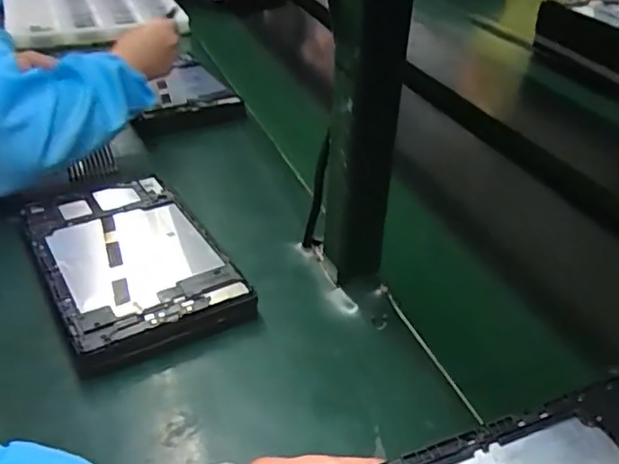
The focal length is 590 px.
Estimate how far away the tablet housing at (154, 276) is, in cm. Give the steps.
Endpoints: (73, 362), (257, 295)
Actual size: about 18.5 cm
Apparent size = sqrt((257 - 73)^2 + (362 - 295)^2) = 196 px
Depth = focal length * actual size / apparent size = 590 * 18.5 / 196 = 55.7 cm
